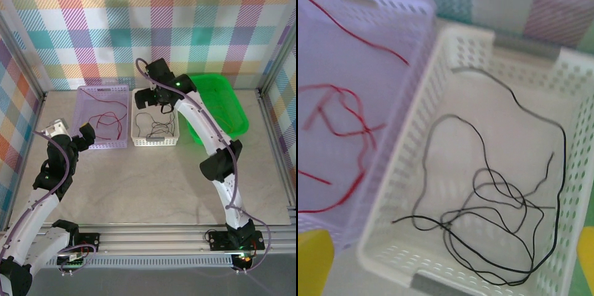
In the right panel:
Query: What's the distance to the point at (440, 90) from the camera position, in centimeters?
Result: 35.5 centimeters
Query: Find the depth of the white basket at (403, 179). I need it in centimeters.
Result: 31.8 centimeters
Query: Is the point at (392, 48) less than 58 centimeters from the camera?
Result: yes
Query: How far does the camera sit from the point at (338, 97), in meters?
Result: 0.385 meters
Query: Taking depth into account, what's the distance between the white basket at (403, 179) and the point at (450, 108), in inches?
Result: 4.9 inches
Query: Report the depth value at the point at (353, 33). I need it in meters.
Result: 0.410 meters
